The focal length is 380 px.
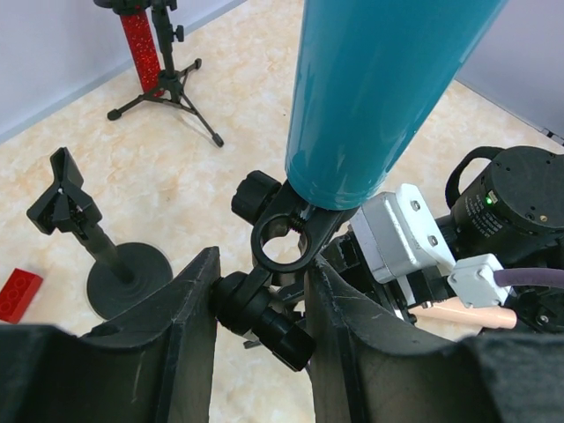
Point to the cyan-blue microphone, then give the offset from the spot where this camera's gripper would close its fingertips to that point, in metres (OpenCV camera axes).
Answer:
[375,87], offset (0.027, -0.044, -0.073)

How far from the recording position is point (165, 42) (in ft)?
1.72

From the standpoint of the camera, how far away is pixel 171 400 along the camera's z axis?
0.06 metres

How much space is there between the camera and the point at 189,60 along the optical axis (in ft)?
2.31

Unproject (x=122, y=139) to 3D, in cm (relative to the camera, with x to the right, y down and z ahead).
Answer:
(-26.1, -11.7, 60.5)

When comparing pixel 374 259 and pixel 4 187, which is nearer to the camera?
pixel 374 259

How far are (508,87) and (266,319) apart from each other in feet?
2.71

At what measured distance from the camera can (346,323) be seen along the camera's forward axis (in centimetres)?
8.0

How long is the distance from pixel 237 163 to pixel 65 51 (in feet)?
1.13

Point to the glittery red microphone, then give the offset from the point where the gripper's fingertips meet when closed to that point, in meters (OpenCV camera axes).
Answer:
(140,39), offset (-0.203, -0.276, 0.404)

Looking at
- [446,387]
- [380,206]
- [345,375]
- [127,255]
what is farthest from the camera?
[127,255]

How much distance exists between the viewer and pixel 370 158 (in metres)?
0.10

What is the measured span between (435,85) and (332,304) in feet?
0.17

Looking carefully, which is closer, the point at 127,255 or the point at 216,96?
the point at 127,255

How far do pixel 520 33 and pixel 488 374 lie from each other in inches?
32.71

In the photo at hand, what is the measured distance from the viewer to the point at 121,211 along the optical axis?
0.55m

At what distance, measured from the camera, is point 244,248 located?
53.8 centimetres

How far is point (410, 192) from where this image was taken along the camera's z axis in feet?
0.66

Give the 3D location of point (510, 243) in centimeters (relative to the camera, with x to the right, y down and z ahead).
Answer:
(13.6, 1.9, 23.3)

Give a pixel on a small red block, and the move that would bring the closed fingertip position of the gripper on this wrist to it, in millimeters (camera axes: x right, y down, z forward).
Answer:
(16,293), offset (-326, 83, 308)
